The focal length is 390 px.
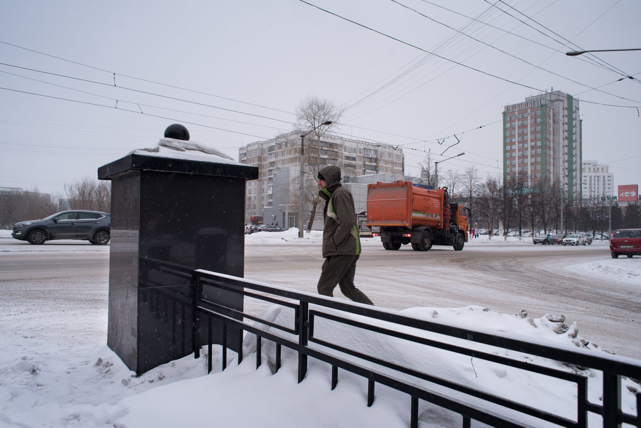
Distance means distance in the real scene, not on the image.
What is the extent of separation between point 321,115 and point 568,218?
5396 centimetres

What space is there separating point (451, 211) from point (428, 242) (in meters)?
3.81

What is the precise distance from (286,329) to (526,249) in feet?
97.5

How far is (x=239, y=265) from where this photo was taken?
367 centimetres

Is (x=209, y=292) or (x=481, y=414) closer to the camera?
(x=481, y=414)

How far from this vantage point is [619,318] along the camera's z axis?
21.8 ft

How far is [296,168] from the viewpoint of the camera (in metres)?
74.6

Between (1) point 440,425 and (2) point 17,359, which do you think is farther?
(2) point 17,359

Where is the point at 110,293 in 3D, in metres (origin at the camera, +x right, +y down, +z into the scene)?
(-1.98, 0.75, 3.73)

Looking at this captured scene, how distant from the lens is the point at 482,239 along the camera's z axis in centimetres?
4853

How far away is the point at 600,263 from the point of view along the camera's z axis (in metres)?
16.7

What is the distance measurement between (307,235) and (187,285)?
97.3 ft

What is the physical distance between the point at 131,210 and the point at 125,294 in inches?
28.1

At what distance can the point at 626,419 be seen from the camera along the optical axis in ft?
3.91

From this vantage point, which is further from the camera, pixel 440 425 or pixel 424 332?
pixel 424 332

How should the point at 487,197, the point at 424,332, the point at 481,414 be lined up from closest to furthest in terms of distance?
1. the point at 481,414
2. the point at 424,332
3. the point at 487,197

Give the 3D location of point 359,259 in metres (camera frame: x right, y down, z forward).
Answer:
(1.45, 1.67, 14.51)

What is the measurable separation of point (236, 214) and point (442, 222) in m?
19.9

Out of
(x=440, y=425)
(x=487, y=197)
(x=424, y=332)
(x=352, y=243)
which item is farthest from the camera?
(x=487, y=197)

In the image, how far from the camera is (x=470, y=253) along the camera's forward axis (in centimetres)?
2034

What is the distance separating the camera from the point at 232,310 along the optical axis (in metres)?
3.02

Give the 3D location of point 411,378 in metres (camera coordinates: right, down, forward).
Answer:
(0.48, 0.87, 2.10)

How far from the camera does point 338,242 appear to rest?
13.8ft
